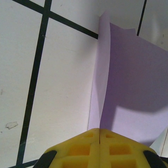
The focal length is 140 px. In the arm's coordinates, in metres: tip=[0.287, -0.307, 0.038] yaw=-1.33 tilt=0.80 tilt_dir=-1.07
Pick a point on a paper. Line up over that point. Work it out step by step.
Paper: at (141, 88)
Where the gripper would land: (73, 119)
Gap right in the picture ≈ 0.100 m
Gap up in the picture ≈ 0.007 m
Picture right, in the arm's axes = (cos(yaw), sin(yaw)) = (cos(-1.33), sin(-1.33)) = (0.238, -0.971)
Picture up, in the arm's axes = (-sin(yaw), cos(yaw)) = (0.971, 0.238)
Move = gap right * picture right + gap up * picture up = 0.100 * (0.238, -0.971) + 0.007 * (0.971, 0.238) = (0.031, -0.095) m
Goal = tip + move = (0.287, -0.307) + (0.031, -0.095) = (0.318, -0.402) m
Length of the move = sqrt(0.031^2 + (-0.095)^2) = 0.100 m
Already lined up (within 0.02 m)? 0.100 >= 0.02, so no
